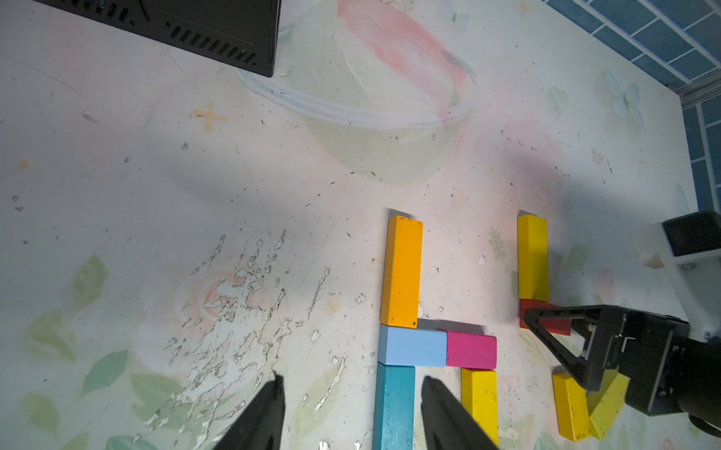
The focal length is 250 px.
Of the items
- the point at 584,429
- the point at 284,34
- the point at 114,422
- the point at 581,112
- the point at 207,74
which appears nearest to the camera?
the point at 114,422

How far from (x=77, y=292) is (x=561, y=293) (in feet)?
1.488

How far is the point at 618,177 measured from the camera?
0.391 meters

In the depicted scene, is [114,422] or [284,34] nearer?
[114,422]

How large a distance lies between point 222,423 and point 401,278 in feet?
0.533

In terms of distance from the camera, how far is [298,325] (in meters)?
0.198

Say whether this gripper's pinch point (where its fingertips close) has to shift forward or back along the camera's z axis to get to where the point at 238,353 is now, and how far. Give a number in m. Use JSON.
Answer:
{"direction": "forward", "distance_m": 0.086}

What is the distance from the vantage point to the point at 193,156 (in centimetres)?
18.8

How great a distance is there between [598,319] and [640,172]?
393 mm

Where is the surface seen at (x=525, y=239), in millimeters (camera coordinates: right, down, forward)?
(193, 5, 283)

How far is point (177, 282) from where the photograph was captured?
0.175 m

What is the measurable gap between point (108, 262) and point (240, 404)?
0.125 m

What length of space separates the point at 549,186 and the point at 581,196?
6.5cm

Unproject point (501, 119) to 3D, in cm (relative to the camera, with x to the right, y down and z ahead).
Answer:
(18.3, -13.4, 31.4)

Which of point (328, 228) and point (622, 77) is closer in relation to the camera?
point (328, 228)

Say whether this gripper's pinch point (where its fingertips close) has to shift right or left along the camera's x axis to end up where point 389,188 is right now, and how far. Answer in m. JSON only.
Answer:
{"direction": "right", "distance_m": 0.034}

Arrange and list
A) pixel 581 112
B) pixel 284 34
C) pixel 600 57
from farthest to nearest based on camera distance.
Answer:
1. pixel 600 57
2. pixel 581 112
3. pixel 284 34

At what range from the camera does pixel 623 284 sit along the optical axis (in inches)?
14.09

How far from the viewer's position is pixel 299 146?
0.217m

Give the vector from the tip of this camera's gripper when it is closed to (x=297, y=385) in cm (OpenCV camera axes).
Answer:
(-4.4, 5.7, 9.6)

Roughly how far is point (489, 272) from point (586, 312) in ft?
0.266

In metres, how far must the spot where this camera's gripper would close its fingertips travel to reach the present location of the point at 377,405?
0.138

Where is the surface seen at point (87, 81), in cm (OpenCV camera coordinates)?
(-18.2, -9.9, 17.2)

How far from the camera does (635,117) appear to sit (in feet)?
1.445

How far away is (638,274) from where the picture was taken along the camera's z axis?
374 millimetres

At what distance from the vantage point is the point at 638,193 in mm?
407

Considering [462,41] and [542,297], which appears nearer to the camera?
[542,297]
